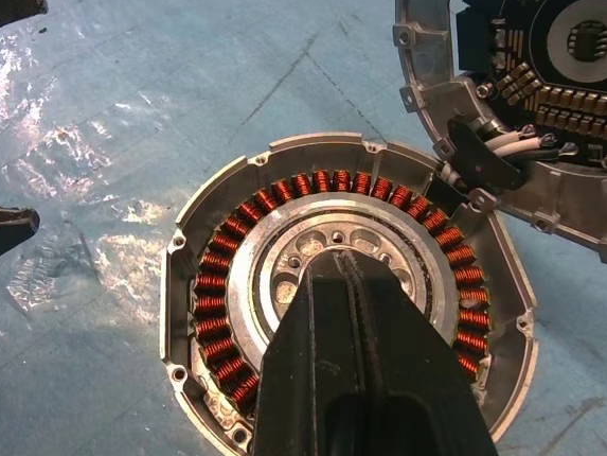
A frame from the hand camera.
Say the depth of the round grey metal motor housing at (239, 284). A rough figure will do. Answer in a sentence.
Answer:
The distance between the camera and the round grey metal motor housing at (239, 284) comes out to 113 millimeters.
Okay, the spot at pixel (95, 302) versus the spot at pixel (200, 22): which one's closer to the camera? Answer in a sentence.
Answer:
Comparing how far the spot at pixel (95, 302) and the spot at pixel (200, 22) are from the camera, the nearer is the spot at pixel (95, 302).
How far does the spot at pixel (424, 82) lie from the point of view of this shot? A rough figure will do. Answer in a sentence.
Answer:
Along the camera's viewing axis, the spot at pixel (424, 82) is 116 millimeters out.
How far away from the viewer does the spot at pixel (369, 114) sit? A rough figure will do. Answer in a sentence.
Answer:
The spot at pixel (369, 114) lies at roughly 180 millimeters from the camera.
Can you tell how far the spot at pixel (218, 294) is from the camera? A rough figure will do. Answer in a sentence.
Answer:
The spot at pixel (218, 294) lies at roughly 114 millimeters from the camera.
